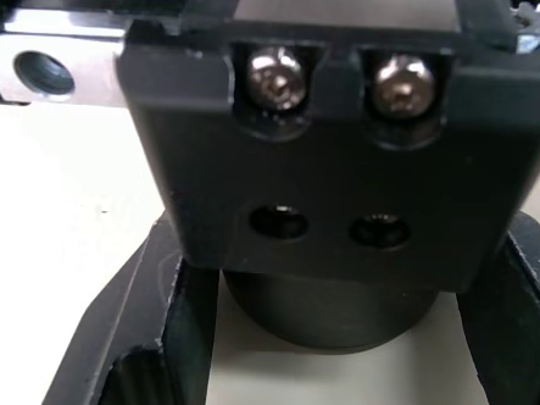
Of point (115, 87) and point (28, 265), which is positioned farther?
point (28, 265)

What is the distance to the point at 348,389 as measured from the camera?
88 millimetres

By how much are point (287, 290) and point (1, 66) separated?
0.05m

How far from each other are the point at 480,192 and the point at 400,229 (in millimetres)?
11

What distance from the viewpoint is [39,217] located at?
0.11 metres

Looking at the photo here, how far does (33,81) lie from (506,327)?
0.07m

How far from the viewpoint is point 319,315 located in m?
0.08

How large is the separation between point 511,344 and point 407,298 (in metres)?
0.02

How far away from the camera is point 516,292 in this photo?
66mm

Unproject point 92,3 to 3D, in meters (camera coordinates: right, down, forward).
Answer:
(-0.023, -0.026, 0.063)

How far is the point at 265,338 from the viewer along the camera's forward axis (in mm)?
92

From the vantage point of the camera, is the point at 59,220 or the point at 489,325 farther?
the point at 59,220

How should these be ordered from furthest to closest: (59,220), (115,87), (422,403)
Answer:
(59,220) → (422,403) → (115,87)

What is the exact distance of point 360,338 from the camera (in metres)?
0.09

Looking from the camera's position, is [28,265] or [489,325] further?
[28,265]

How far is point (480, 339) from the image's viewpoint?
0.242 ft

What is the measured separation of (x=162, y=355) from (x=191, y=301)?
0.01 m

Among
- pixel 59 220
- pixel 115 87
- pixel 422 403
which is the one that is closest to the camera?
pixel 115 87

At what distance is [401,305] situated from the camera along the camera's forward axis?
7.9 cm

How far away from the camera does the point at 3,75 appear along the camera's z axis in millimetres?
64

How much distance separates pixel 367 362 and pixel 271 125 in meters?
0.06

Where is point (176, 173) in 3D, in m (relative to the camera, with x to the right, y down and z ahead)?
(-0.011, -0.003, 0.055)

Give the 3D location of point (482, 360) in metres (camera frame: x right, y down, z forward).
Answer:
(0.033, 0.024, 0.074)
